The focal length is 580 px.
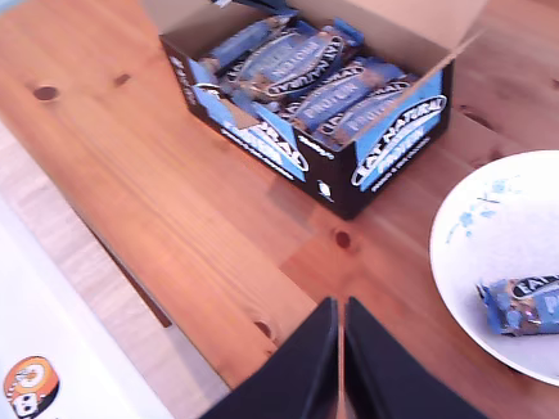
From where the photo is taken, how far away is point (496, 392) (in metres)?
0.379

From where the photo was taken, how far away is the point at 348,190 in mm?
452

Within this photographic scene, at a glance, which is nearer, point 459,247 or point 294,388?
point 294,388

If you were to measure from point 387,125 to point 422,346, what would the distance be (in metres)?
0.166

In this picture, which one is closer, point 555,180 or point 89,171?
point 555,180

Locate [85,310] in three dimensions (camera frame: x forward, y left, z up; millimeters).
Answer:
(460, 146, -76)

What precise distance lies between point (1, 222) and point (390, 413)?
51.7 centimetres

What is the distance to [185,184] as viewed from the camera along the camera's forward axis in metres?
0.545

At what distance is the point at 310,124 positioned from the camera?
47.8 centimetres

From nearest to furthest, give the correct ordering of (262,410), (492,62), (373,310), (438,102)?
(262,410) < (373,310) < (438,102) < (492,62)

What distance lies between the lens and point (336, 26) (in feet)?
1.822

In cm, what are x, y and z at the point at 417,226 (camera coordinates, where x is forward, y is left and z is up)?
(47.0, -11.3, -1.4)

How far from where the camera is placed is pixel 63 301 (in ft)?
1.536

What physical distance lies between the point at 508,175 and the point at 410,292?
123mm

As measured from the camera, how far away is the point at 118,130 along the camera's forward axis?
607mm

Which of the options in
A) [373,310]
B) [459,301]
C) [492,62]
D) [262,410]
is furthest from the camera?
[492,62]

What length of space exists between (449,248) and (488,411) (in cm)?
11.5

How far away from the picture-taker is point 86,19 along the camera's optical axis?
74.7 cm

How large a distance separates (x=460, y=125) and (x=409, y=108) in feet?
0.335

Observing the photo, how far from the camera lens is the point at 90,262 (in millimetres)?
1471

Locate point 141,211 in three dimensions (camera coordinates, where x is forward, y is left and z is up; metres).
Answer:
(0.534, 0.122, -0.001)

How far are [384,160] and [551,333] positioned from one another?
179 mm

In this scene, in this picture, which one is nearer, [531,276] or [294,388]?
[294,388]
